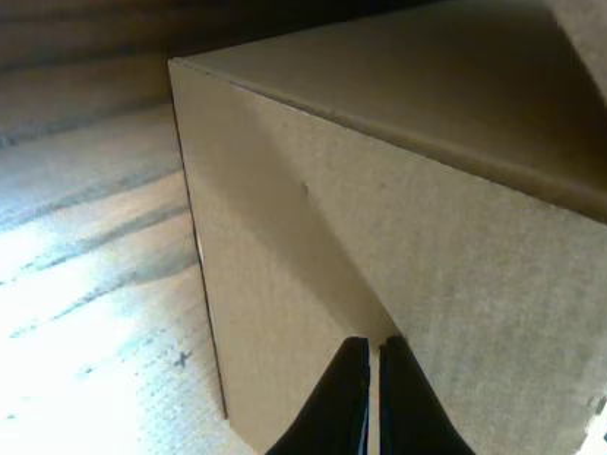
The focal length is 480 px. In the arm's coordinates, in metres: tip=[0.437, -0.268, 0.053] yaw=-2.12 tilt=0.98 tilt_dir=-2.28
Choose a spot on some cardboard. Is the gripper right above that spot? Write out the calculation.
Cardboard: at (407, 152)
Spot straight below the gripper: (368, 359)
Error right in the picture ≈ 0.007 m
Error up in the picture ≈ 0.044 m
Picture right, in the arm's axes = (cos(yaw), sin(yaw)) = (cos(-2.12), sin(-2.12)) = (-0.522, -0.853)
Picture up, in the arm's axes = (-sin(yaw), cos(yaw)) = (0.853, -0.522)
Move = error right × picture right + error up × picture up = 0.007 × (-0.522, -0.853) + 0.044 × (0.853, -0.522) = (0.034, -0.029) m
New position = tip + move = (0.437, -0.268) + (0.034, -0.029) = (0.471, -0.297) m
Distance to move = √(0.034² + (-0.029)²) = 0.045 m
Lined up (within 0.02 m)? 0.045 ≥ 0.02, so no
